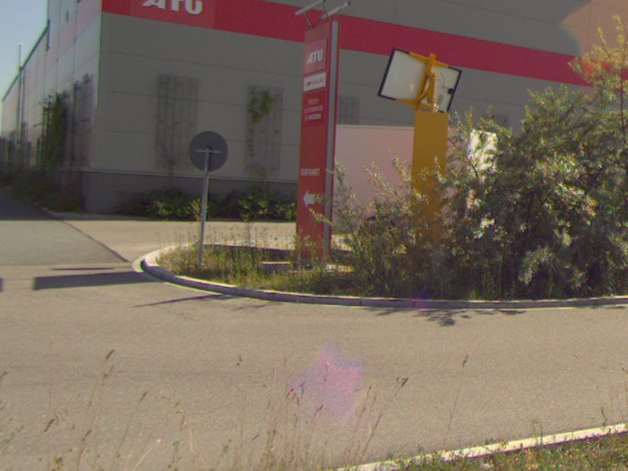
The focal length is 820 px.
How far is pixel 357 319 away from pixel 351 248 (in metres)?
2.92

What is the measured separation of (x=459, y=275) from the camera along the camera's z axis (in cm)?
1061

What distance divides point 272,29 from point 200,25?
6.76 feet

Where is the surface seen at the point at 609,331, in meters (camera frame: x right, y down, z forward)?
(2.93, 0.94, 7.83)

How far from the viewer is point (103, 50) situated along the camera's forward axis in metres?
23.3

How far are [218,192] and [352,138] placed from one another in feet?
32.4

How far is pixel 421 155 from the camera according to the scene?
11.3 metres

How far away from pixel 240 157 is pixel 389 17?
21.1ft

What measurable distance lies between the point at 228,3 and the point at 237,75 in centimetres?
198

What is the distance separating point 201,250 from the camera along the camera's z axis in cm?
1386

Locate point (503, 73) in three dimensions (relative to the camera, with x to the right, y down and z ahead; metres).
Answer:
(6.56, -5.45, 27.77)

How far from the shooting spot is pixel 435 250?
983 centimetres

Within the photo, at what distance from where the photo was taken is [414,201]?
36.9ft

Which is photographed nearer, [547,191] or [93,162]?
[547,191]

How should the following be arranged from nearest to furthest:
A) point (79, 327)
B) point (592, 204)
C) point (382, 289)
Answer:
point (79, 327), point (382, 289), point (592, 204)

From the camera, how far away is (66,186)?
25038 mm

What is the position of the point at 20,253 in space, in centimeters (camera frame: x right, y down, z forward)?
(-431, 23, 1377)

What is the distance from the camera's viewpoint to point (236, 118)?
2459 centimetres

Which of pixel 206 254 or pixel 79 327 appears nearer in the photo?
pixel 79 327

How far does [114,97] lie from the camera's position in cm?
2340

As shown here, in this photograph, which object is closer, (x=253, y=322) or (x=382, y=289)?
(x=253, y=322)

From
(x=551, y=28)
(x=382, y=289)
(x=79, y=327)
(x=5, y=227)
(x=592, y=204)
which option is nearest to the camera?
(x=79, y=327)

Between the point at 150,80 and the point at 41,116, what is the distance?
44.9 feet
